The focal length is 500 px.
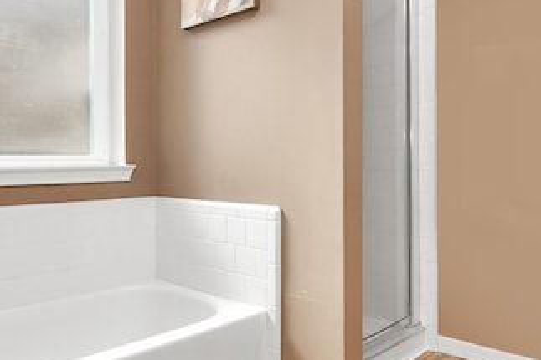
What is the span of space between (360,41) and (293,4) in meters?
0.30

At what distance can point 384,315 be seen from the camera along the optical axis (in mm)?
2766

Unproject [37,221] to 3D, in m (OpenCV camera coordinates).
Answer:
(-1.00, 0.18, 2.09)

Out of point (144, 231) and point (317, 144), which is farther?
point (144, 231)

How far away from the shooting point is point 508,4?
8.24ft

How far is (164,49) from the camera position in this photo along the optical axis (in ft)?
8.11

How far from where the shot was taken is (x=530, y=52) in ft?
8.06

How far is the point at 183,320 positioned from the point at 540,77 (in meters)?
1.97

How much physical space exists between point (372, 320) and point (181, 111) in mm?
1474

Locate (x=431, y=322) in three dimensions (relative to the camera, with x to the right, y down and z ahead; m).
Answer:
(0.85, 0.76, 2.81)

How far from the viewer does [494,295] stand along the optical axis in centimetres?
262

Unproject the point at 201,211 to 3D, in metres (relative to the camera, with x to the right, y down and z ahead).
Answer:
(-0.32, 0.14, 2.27)

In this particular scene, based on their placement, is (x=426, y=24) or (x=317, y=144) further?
(x=426, y=24)

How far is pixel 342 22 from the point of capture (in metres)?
1.81

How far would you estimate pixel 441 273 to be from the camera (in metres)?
2.78

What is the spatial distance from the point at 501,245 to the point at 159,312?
5.54ft

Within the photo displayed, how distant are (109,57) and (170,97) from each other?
0.36m

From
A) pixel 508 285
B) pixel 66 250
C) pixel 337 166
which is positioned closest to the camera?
pixel 337 166

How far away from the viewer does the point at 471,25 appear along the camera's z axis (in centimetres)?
263

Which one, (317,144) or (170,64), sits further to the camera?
(170,64)

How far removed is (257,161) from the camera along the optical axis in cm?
209

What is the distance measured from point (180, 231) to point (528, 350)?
174 cm

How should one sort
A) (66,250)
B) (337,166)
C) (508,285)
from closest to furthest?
(337,166), (66,250), (508,285)
